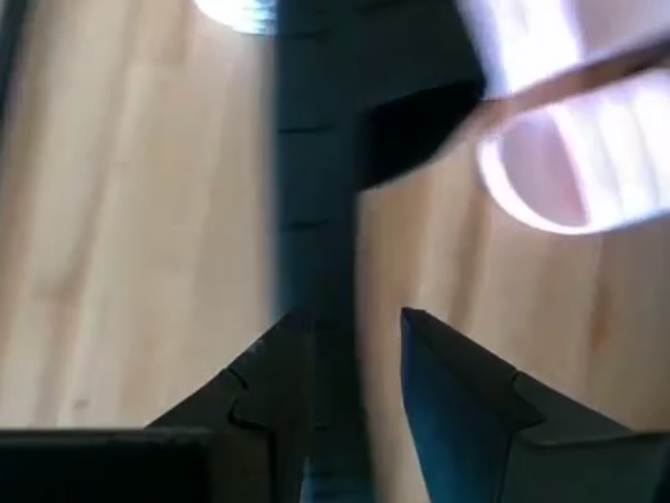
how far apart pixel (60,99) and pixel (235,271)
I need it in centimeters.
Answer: 21.1 cm
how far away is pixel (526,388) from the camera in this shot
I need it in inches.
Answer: 2.8 in
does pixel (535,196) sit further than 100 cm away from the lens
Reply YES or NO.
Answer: NO
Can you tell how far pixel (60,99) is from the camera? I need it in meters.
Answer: 0.410 m
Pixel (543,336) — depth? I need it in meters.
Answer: 0.387 m
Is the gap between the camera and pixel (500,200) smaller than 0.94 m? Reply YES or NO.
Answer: YES
